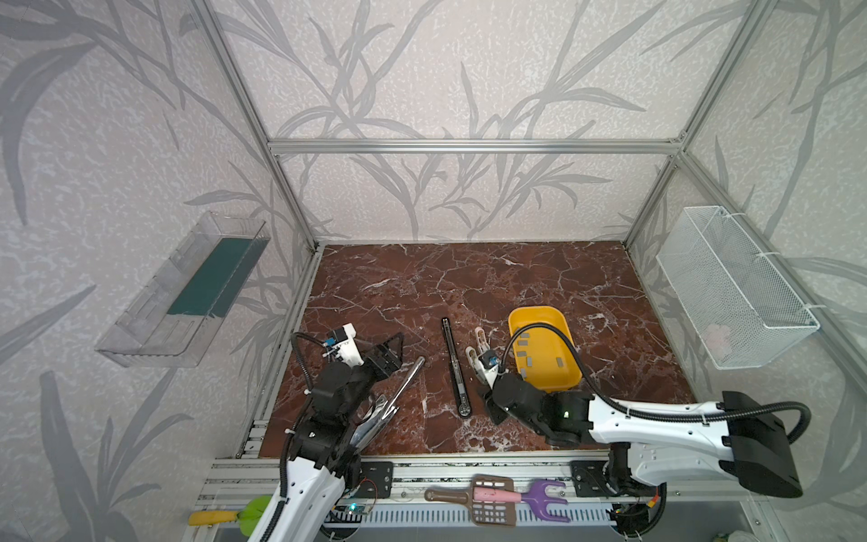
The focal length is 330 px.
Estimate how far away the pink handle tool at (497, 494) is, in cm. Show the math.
Endpoints: (473, 492), (521, 496)
Real span: about 10.3 cm
Span in the image = sqrt((521 - 473)^2 + (496 - 492)^2) = 48 px
Distance from the camera = focal length * real span / span in the image = 330 * 10.3 / 48 = 70.8 cm
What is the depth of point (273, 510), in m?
0.489
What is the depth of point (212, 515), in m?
0.692
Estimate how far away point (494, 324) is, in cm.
102.3
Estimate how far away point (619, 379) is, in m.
0.912
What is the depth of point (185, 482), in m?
0.705
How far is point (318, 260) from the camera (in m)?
1.206
